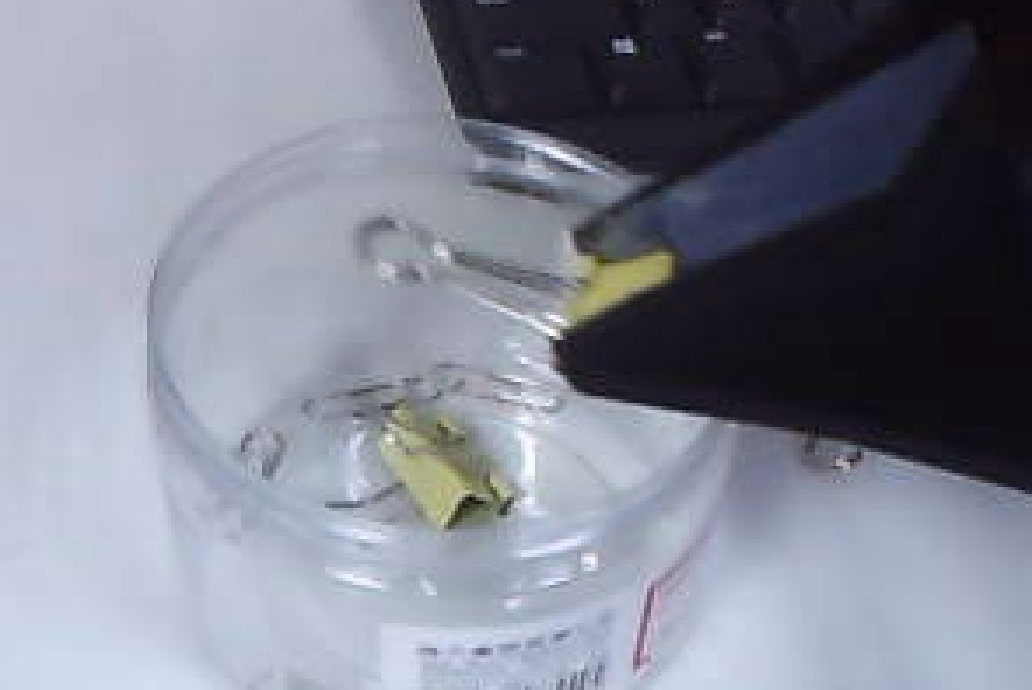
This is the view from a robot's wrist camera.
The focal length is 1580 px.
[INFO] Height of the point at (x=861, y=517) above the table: 0mm
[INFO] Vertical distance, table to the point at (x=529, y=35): 23mm
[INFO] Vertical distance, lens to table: 260mm
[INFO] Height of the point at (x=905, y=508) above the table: 0mm
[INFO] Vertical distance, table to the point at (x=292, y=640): 30mm
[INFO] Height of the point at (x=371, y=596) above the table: 51mm
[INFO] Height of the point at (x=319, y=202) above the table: 54mm
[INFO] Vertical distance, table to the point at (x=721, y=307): 102mm
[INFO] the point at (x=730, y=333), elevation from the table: 100mm
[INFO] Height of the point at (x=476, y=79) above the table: 18mm
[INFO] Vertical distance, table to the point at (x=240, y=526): 54mm
